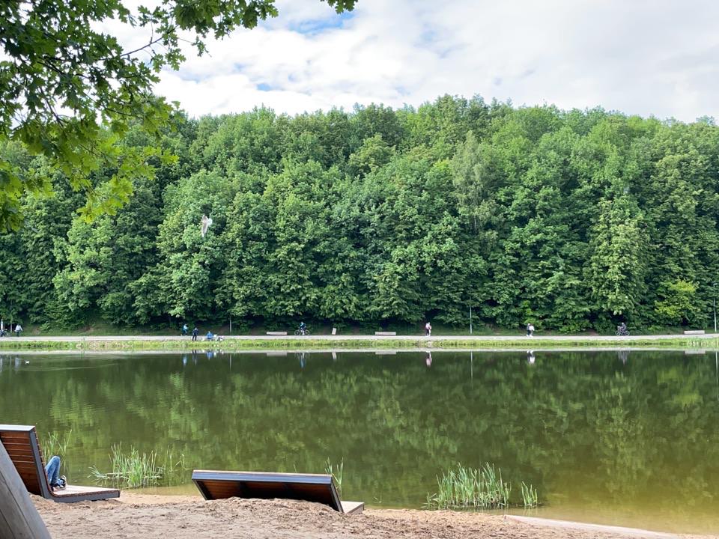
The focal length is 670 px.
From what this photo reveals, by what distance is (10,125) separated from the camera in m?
5.05

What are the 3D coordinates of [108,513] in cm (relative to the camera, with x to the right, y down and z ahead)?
(-233, 227, 608)

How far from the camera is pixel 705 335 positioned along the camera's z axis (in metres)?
40.0

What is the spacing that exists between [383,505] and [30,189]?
6.45 meters

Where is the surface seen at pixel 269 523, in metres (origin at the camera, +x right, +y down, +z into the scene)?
(-0.75, 2.12, 5.55)

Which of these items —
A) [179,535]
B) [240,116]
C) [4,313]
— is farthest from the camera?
[240,116]

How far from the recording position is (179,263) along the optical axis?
4323cm

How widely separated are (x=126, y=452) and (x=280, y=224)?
33155 millimetres

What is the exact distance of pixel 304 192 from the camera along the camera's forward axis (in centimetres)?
4737

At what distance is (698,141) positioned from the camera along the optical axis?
4970 cm

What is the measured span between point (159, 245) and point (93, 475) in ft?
117

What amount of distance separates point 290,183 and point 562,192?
1954 cm

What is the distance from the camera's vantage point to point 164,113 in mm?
5510

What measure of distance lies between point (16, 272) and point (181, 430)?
36252 mm

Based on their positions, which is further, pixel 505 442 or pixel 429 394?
pixel 429 394

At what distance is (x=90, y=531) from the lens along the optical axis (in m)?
5.28

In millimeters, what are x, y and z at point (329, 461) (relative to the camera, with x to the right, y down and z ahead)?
(-527, 3380, 11797)

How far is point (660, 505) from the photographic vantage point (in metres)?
9.88

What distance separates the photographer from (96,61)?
5.17 metres

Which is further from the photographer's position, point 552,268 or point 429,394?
point 552,268

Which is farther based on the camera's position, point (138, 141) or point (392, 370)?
point (138, 141)

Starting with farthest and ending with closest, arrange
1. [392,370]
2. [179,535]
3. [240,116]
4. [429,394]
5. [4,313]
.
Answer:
[240,116], [4,313], [392,370], [429,394], [179,535]

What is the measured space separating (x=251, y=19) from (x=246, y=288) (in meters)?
37.4
